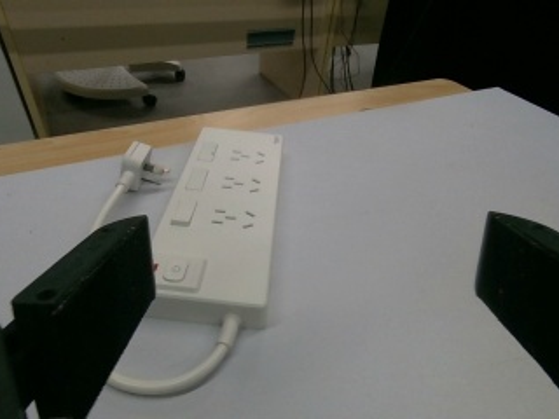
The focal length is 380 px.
Input: which is nearer, pixel (470, 402) or pixel (390, 138)
Output: pixel (470, 402)
Input: how far is it pixel (390, 138) to pixel (458, 383)
[centimeters] No need to be exact.
Output: approx. 30 cm
Input: In this picture, how far from the camera is pixel (168, 91) (centimeters)? No need to be exact.
Output: approx. 191 cm
Input: Pixel (41, 323) and pixel (196, 198): distance (centimeters)? No need to be exact.
Output: approx. 25 cm
Input: For this image, is the camera closer to pixel (55, 288) or not, when compared with pixel (458, 383)?
Output: yes
Input: What distance separates pixel (196, 198) from the camera (centimeters)? No need to be exact.
Output: approx. 31 cm
